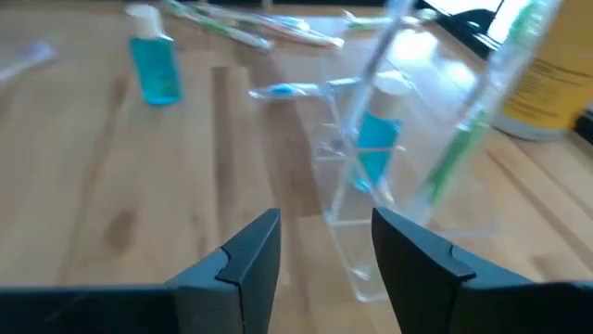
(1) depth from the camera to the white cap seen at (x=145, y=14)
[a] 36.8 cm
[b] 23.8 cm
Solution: b
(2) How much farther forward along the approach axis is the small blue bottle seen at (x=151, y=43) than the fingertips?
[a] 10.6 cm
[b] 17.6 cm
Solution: b
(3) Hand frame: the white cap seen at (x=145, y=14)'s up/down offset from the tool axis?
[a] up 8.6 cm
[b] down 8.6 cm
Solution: a
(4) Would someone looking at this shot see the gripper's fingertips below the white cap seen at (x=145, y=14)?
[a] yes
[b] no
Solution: a
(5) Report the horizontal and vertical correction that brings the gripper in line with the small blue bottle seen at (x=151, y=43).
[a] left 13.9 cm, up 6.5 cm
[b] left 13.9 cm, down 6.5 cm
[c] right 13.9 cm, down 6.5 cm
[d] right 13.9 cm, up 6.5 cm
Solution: a
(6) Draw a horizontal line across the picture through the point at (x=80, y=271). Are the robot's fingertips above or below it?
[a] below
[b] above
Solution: b
